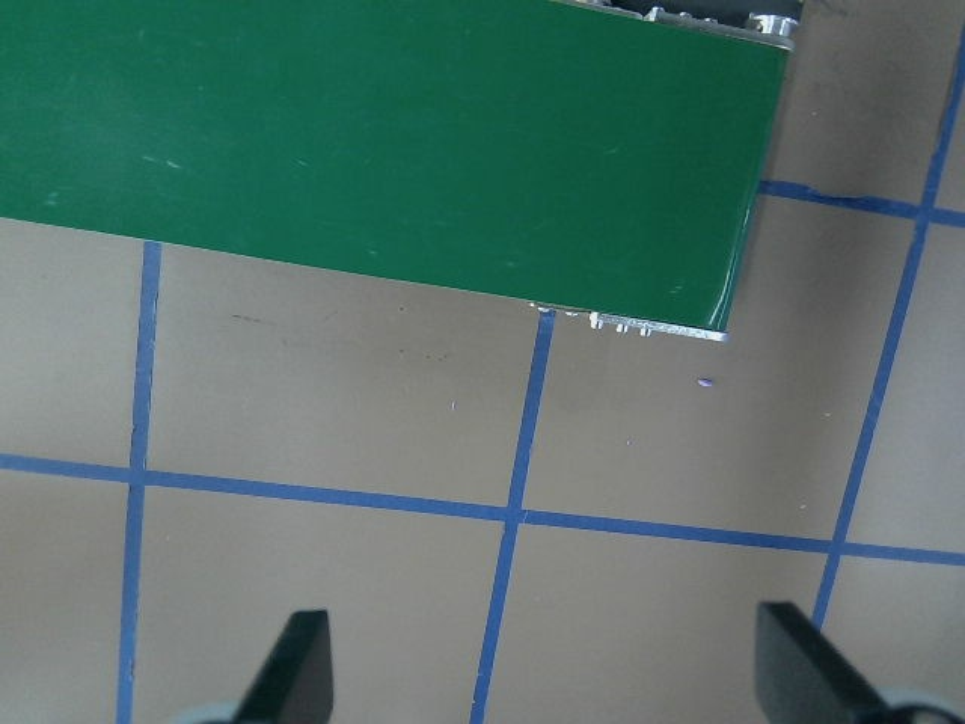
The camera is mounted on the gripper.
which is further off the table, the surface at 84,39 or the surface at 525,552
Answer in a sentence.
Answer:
Of the surface at 84,39 and the surface at 525,552, the surface at 84,39 is higher.
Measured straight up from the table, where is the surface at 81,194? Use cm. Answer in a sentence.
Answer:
The surface at 81,194 is 7.1 cm above the table.
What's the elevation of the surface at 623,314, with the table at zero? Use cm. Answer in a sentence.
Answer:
The surface at 623,314 is 7.2 cm above the table.
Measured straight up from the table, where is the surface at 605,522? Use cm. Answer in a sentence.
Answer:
The surface at 605,522 is 0.0 cm above the table.
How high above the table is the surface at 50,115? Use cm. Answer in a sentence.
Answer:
Relative to the table, the height of the surface at 50,115 is 6.9 cm.
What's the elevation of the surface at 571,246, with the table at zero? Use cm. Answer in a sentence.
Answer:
The surface at 571,246 is 7.1 cm above the table.
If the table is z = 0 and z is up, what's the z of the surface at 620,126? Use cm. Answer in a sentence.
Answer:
Measured up from the table, the surface at 620,126 is at 7.0 cm.
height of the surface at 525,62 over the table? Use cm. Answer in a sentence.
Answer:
Measured up from the table, the surface at 525,62 is at 6.8 cm.
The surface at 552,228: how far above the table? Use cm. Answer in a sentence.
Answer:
Measured up from the table, the surface at 552,228 is at 7.0 cm.
